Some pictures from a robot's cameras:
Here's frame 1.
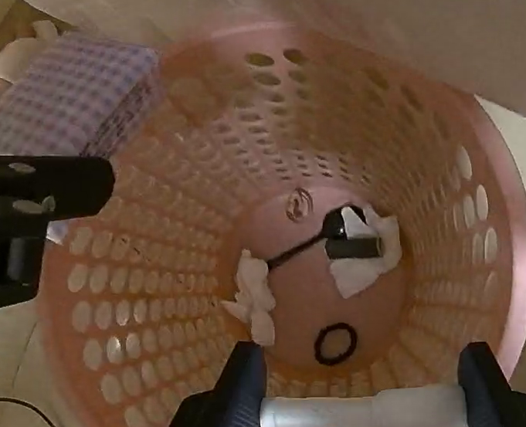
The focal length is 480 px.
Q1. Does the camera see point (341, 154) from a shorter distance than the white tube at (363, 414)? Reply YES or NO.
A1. NO

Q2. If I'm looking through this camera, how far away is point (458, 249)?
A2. roughly 10 inches

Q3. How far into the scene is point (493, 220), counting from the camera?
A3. roughly 8 inches

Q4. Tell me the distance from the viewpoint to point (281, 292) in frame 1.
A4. roughly 16 inches

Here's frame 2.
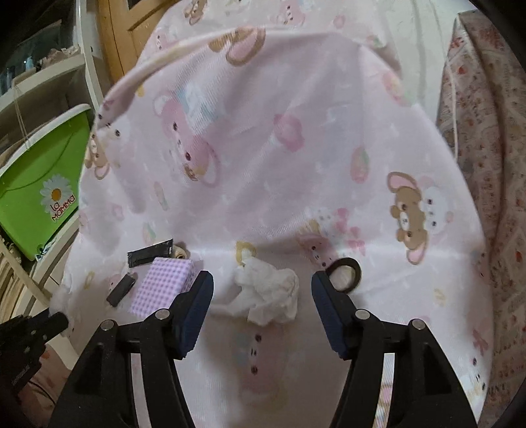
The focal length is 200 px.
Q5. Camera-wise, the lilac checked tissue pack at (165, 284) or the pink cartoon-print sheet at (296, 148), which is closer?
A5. the pink cartoon-print sheet

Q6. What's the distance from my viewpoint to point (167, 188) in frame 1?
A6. roughly 12 inches

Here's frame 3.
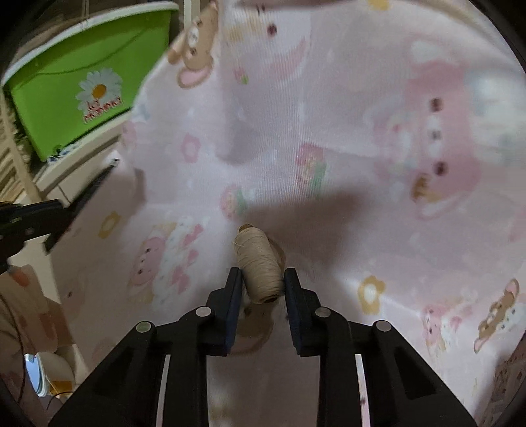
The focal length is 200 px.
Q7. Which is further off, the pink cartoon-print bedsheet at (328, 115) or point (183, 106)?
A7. point (183, 106)

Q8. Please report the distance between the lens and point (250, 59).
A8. roughly 4 inches

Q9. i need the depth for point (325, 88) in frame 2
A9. roughly 4 inches

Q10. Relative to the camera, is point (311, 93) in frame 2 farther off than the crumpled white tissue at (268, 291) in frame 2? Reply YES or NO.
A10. NO

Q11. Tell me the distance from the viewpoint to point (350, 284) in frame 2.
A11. roughly 6 inches

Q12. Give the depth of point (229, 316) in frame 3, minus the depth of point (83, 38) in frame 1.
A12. -4 inches

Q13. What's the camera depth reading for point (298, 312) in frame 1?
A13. roughly 16 inches

